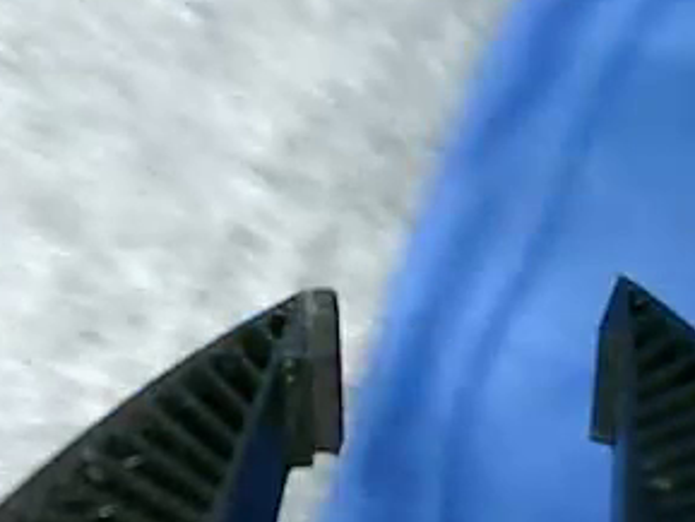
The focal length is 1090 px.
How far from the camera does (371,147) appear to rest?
164 mm

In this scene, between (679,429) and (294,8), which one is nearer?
(679,429)

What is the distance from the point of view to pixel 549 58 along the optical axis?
15.8 cm

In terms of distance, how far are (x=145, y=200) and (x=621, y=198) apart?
0.073 metres

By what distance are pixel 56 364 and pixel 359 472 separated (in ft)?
0.167

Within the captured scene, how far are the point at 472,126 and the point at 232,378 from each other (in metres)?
0.063

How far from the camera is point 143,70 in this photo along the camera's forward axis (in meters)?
0.162

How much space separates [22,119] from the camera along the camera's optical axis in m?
0.165

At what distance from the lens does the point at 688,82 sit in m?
0.159

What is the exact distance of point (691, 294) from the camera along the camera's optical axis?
0.553 ft

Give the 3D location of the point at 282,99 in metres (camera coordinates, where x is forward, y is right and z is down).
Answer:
(0.162, -0.010, -0.024)

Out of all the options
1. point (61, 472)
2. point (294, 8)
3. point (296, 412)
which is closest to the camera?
point (61, 472)

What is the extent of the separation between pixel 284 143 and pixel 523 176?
0.119 ft

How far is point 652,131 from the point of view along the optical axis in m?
0.161

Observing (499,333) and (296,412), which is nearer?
(296,412)

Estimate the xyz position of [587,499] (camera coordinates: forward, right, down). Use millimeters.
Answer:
(179, 38, 38)

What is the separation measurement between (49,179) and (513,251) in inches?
2.82

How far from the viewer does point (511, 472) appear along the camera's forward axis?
179 millimetres

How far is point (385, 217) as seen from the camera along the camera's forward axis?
0.167 meters

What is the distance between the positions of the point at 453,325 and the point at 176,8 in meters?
0.064

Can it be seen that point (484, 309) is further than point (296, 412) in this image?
Yes

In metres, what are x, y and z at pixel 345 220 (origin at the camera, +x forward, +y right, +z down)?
(0.168, 0.000, -0.006)

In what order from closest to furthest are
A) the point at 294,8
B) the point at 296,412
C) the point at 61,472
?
the point at 61,472 < the point at 296,412 < the point at 294,8
